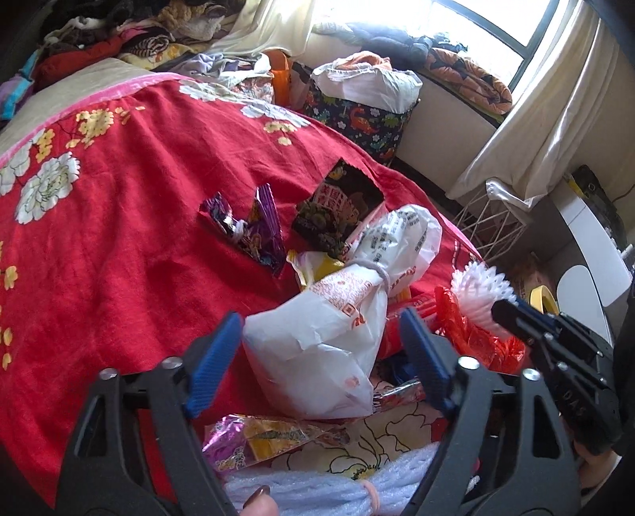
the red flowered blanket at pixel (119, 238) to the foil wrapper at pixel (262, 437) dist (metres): 0.160
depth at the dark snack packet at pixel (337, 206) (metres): 0.169
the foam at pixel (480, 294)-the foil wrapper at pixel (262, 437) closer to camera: foil wrapper
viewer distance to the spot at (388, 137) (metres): 1.006
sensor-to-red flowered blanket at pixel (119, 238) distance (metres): 0.135
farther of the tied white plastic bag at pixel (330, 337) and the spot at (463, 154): spot at (463, 154)
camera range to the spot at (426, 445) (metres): 0.122
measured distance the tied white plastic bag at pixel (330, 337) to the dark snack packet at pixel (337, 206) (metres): 0.098
